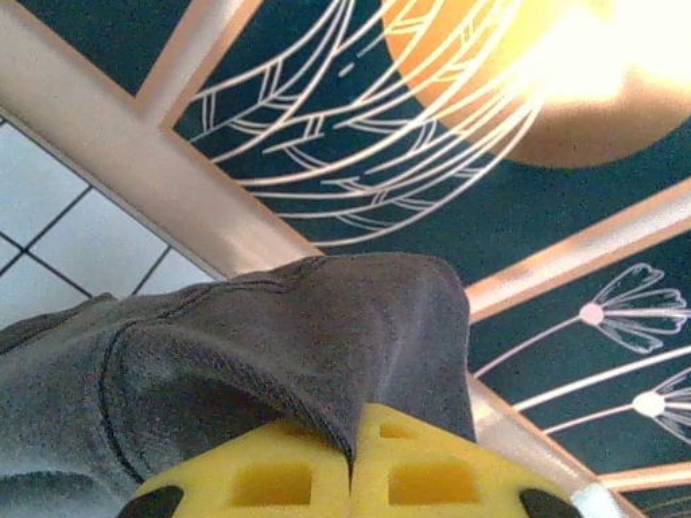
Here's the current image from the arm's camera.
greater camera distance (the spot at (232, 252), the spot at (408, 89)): The spot at (232, 252)
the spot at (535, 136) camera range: 0.397 m
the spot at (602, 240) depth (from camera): 0.442 m
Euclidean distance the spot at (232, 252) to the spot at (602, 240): 0.361 m
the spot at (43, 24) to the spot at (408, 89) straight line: 0.322 m
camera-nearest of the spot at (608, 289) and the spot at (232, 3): The spot at (232, 3)
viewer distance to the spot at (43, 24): 0.447 m
